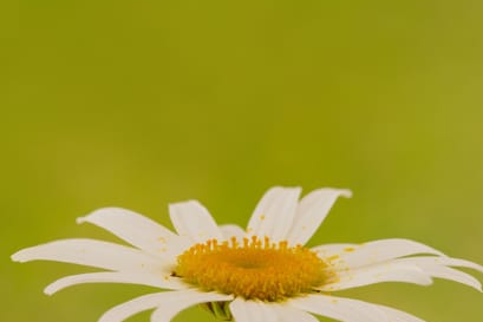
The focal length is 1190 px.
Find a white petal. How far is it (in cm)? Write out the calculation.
Position in the image: (93, 255)
Edges: (11, 256), (169, 264)
Size in pixels = sqrt((169 - 11)^2 + (264 - 256)^2) = 158 px
True size ≈ 1.7 cm
Depth = focal length * true size / size in pixels = 1190 * 1.7 / 158 = 12.8 cm
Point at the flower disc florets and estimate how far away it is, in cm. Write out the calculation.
Position in the image: (253, 269)
Edges: (177, 263), (331, 274)
Size in pixels = sqrt((331 - 177)^2 + (274 - 263)^2) = 154 px
True size ≈ 1.6 cm
Depth = focal length * true size / size in pixels = 1190 * 1.6 / 154 = 12.4 cm
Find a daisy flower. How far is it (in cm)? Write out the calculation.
Position in the image: (253, 271)
Edges: (15, 254), (480, 289)
Size in pixels = sqrt((480 - 15)^2 + (289 - 254)^2) = 466 px
True size ≈ 4.8 cm
Depth = focal length * true size / size in pixels = 1190 * 4.8 / 466 = 12.3 cm
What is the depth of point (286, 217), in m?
0.141
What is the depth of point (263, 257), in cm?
12.5
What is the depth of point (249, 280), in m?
0.119
